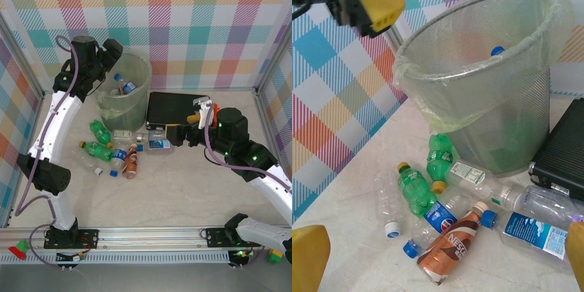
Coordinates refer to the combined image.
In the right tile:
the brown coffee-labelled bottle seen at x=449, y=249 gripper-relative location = Right by 0.8 cm, down by 25.9 cm, forward by 21.5 cm.
